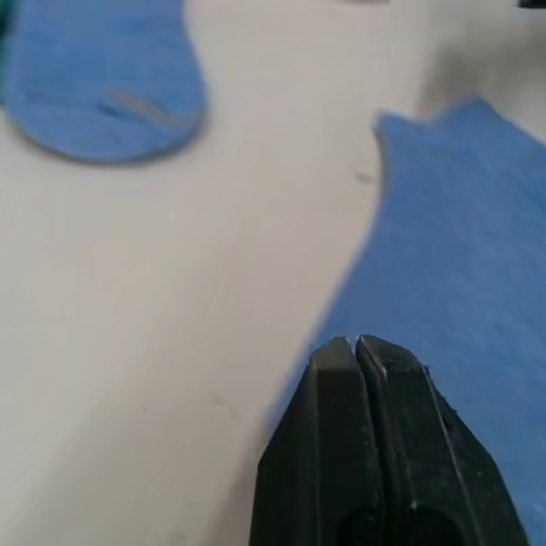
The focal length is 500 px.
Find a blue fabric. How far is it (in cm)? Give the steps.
Pixel: (101, 79)
Edge pixels: (0, 81), (202, 81)
Span in pixels = 202 - 0 = 202 px
True span ~ 8.8 cm
Depth = focal length * true span / span in pixels = 500 * 8.8 / 202 = 21.8 cm
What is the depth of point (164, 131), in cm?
21.3
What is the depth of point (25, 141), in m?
0.206
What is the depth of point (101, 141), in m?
0.201
